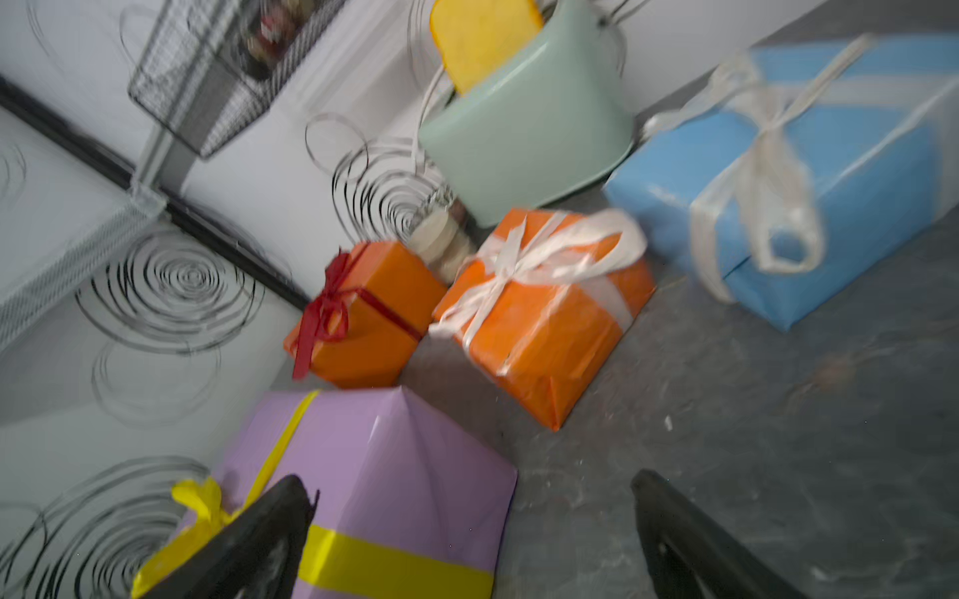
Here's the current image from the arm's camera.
[request] Which way do you tap the white bow @ (544, 263), right or left in this view, to close the gap between it and the dark red ribbon @ (327, 304)?
[reply] left
[request] If a detector's box slid from the white bow @ (544, 263) onto the dark red ribbon @ (327, 304) by mistake, did it slide right or left?
[reply] left
